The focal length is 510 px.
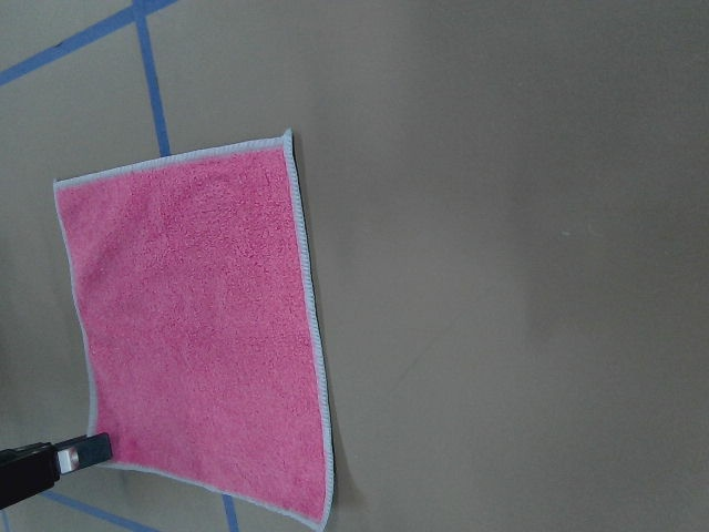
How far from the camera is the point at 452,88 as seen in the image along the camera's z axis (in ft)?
0.780

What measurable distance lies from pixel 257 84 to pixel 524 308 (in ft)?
0.626

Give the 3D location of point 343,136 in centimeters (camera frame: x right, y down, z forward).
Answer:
(-0.6, -6.8, 27.1)

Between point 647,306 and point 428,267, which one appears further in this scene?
point 428,267

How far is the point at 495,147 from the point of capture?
23.3 cm

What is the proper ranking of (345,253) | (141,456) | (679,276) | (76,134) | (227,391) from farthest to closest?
(141,456)
(76,134)
(227,391)
(345,253)
(679,276)

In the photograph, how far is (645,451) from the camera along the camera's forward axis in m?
0.226

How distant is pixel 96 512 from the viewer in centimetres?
48.7

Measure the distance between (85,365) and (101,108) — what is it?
22.0 centimetres

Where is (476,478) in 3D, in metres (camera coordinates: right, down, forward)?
(0.065, 0.114, 0.271)

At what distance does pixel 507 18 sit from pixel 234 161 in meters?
0.171

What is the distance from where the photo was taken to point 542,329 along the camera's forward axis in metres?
0.239

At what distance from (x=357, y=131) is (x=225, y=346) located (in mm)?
171

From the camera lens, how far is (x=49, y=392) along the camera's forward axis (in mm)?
486

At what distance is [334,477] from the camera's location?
32.2cm

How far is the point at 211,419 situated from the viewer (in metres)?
0.365

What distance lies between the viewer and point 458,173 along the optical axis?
24.4cm

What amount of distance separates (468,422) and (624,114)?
16.3 centimetres

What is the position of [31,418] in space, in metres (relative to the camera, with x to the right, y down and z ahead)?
(-0.327, 0.156, 0.515)

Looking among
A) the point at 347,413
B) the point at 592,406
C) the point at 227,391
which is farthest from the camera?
the point at 227,391

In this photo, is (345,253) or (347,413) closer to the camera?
(345,253)

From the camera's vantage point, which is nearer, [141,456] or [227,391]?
[227,391]

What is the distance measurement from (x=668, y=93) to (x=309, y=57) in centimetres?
17.0
